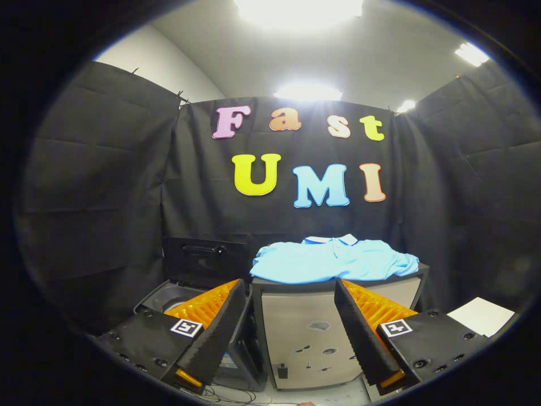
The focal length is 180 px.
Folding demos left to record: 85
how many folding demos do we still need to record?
There are 85 folding demos left to record.
Which one is closer up, the point seen at [168, 298] or the point seen at [312, 332]?
The point seen at [312, 332].
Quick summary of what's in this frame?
A fisheye view past two black and orange gripper fingers shows a light blue garment on a low surface, with colourful letters reading "Fast UMI" on a black curtain behind it.
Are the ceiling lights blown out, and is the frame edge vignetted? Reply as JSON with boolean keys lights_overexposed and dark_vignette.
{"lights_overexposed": true, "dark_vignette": true}
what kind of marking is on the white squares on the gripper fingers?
Black fiducial-style marker pattern
